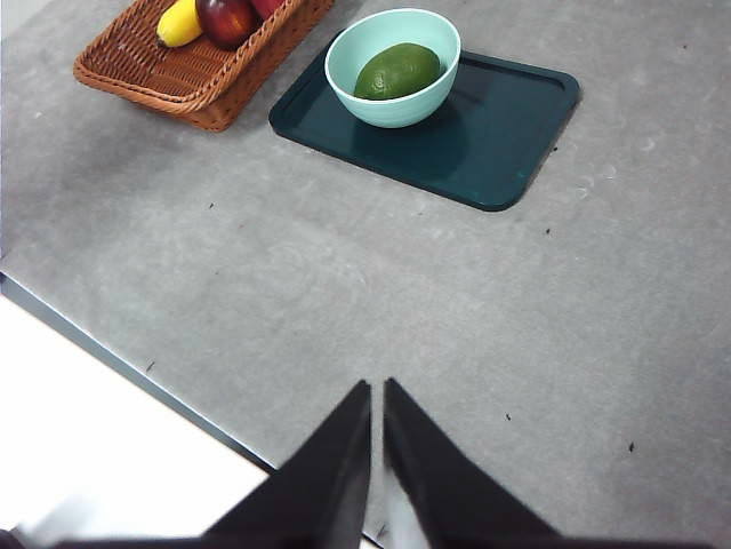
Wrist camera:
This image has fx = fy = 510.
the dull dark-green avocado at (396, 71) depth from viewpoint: 445 mm.
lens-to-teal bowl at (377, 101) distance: 423 mm.
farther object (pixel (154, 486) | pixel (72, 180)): Pixel (72, 180).
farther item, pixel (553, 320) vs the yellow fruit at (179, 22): The yellow fruit at (179, 22).
